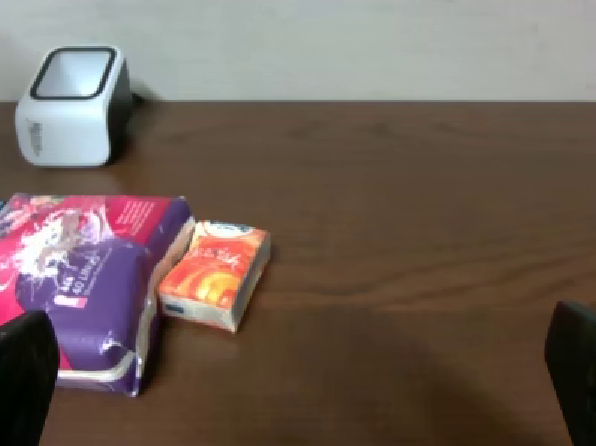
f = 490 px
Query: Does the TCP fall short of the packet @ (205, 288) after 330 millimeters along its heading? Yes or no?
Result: no
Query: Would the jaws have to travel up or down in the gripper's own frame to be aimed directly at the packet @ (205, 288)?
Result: down
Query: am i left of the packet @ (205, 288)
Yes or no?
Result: no
